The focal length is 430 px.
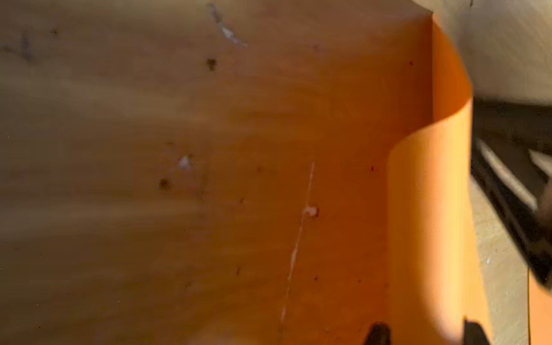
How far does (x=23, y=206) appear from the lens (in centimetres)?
9.1

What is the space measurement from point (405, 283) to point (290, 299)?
0.193 ft

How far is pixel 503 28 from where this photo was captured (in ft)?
0.821

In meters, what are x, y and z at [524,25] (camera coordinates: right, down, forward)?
(0.182, -0.100, 0.280)

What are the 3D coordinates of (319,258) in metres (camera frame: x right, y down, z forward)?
(0.015, 0.024, 0.141)

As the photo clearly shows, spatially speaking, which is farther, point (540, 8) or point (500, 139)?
point (540, 8)

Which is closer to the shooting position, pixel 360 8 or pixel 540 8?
pixel 360 8

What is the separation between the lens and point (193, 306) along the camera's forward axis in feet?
0.373

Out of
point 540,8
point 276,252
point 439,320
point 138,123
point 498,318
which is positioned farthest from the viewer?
point 540,8

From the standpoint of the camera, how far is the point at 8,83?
87mm

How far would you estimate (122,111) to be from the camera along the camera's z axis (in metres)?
0.099

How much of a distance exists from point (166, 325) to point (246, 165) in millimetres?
36

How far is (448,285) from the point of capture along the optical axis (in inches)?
3.09

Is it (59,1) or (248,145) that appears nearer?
(59,1)

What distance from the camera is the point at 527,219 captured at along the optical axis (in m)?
0.165

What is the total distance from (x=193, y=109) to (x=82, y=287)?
0.037 metres

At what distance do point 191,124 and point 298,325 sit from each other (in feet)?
0.209

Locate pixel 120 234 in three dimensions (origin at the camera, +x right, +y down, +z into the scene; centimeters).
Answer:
(-2.8, 1.0, 10.2)

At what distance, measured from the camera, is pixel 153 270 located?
0.107 metres

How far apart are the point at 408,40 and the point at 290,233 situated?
0.296ft

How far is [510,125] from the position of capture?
0.533 ft

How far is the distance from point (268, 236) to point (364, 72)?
62mm

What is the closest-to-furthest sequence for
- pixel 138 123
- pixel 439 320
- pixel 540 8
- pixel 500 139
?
pixel 439 320 < pixel 138 123 < pixel 500 139 < pixel 540 8
